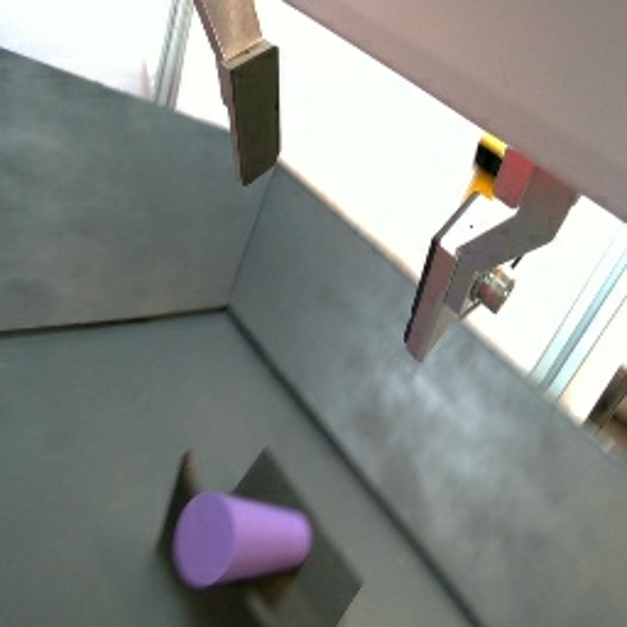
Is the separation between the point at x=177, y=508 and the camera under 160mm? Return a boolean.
False
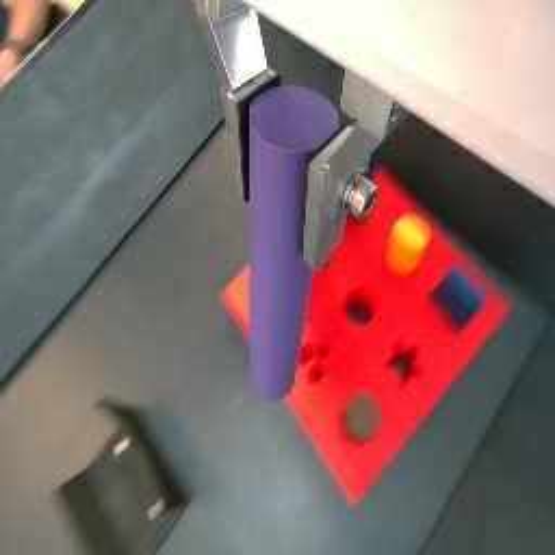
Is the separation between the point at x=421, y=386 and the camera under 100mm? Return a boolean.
False
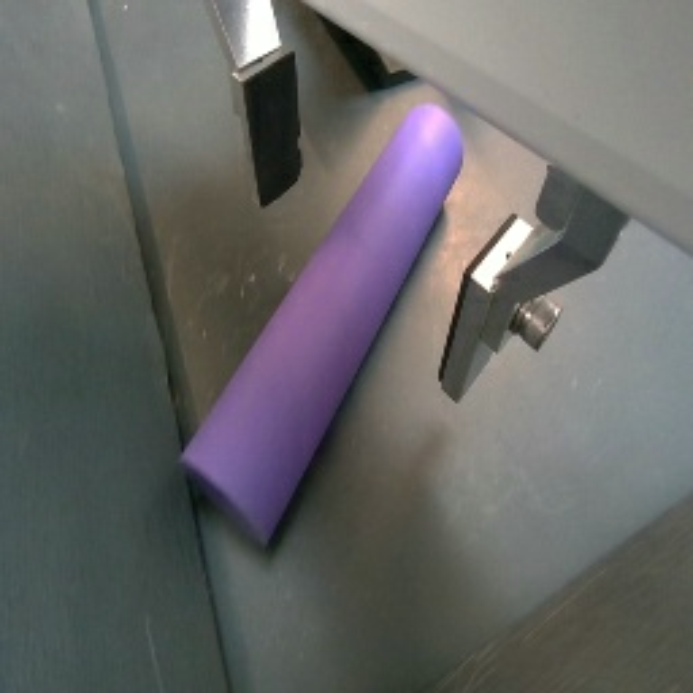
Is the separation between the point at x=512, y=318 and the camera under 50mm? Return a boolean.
False
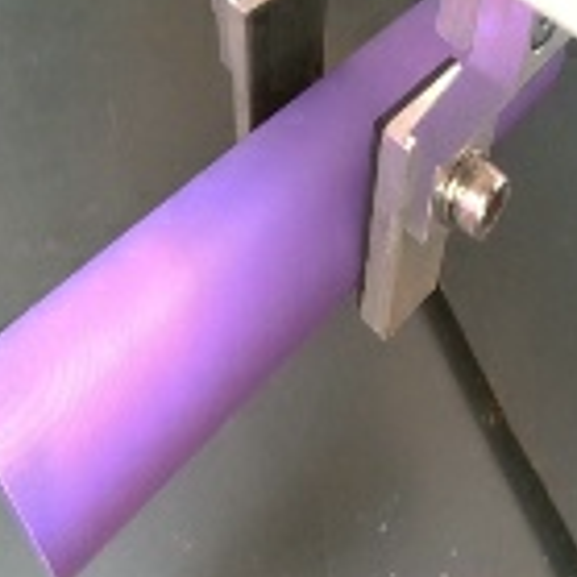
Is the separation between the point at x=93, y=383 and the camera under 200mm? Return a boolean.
True
